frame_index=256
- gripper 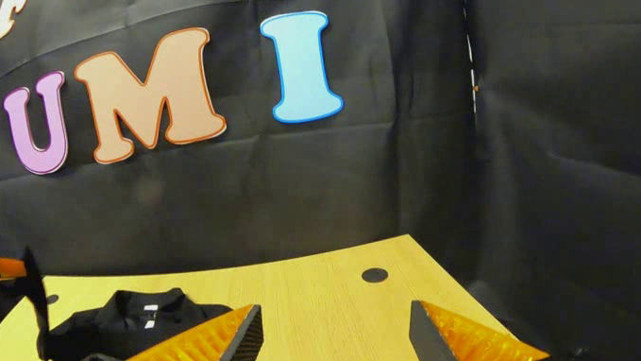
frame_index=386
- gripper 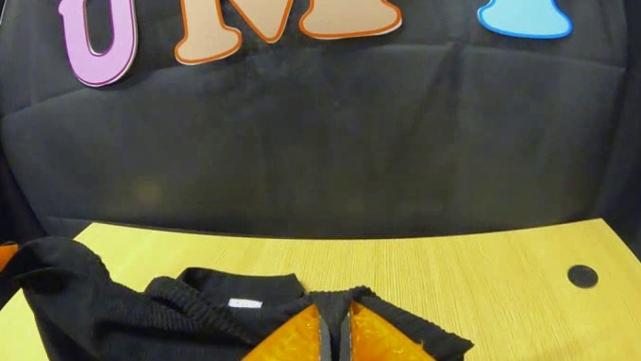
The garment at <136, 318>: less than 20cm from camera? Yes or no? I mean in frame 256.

no

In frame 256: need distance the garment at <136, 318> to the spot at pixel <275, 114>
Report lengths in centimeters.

Looks like 56.9cm.

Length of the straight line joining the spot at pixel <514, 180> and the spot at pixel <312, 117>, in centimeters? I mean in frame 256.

Looks like 53.7cm.

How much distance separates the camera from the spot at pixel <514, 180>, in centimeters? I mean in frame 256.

Approximately 68.8cm.

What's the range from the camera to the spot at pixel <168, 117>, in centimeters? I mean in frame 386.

That's 49.9cm.

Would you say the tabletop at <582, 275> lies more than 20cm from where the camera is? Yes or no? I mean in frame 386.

yes

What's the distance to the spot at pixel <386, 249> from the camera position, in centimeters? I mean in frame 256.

Depth: 65.7cm.

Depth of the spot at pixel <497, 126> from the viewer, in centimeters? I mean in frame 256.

I'd estimate 71.4cm.

